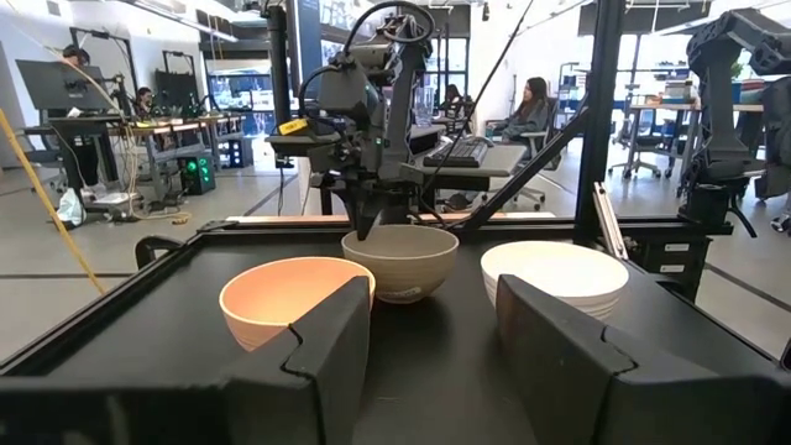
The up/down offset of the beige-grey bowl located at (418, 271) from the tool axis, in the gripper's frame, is 0.157 metres down.
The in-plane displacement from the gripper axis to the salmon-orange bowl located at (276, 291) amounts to 0.150 metres left and 0.168 metres down.
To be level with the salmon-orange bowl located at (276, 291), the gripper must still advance 0.303 metres.
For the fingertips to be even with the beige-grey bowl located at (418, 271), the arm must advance 0.333 metres.
